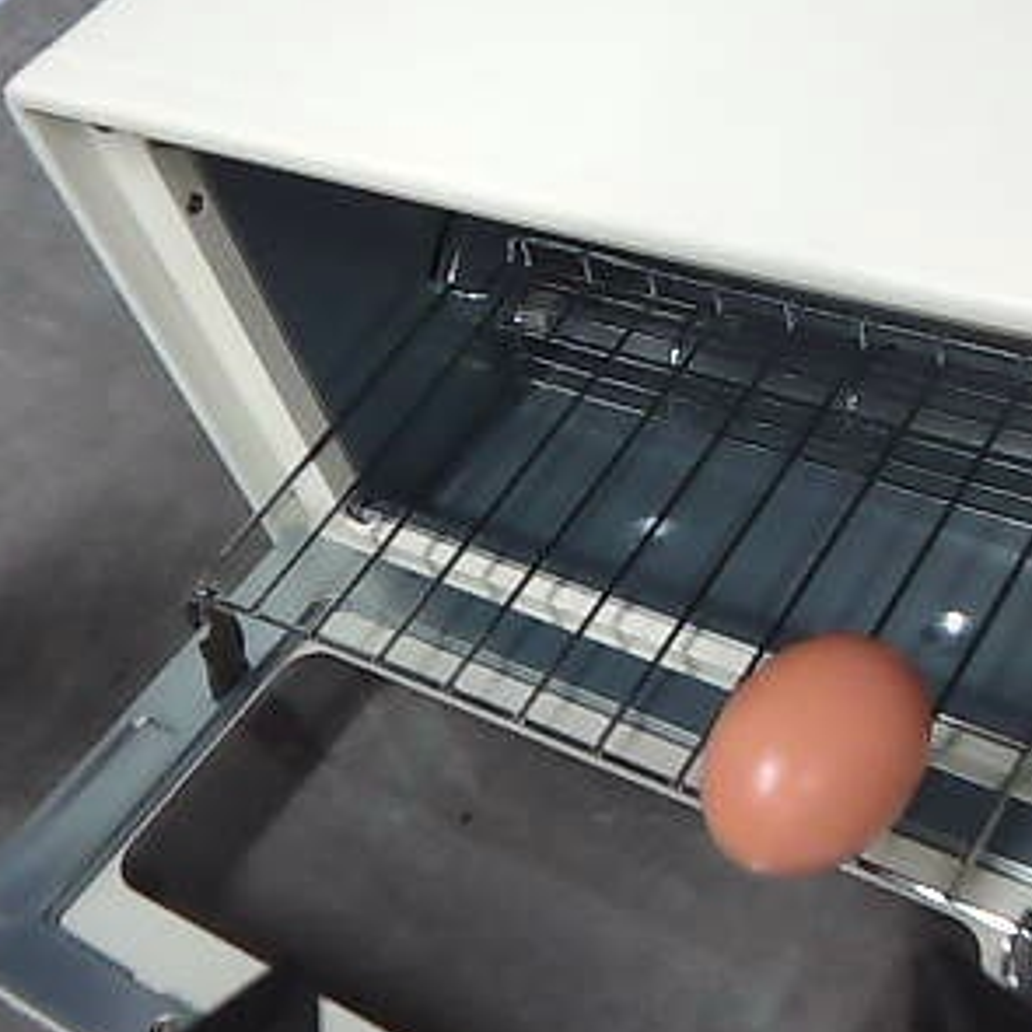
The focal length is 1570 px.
Does the egg measure less than 3 centimetres in width?
no

in the photo, does the egg have to go down or up to get to the rack at pixel (620, 474)?
up

relative to the rack at pixel (620, 474), is the egg left or right in the picture?
right

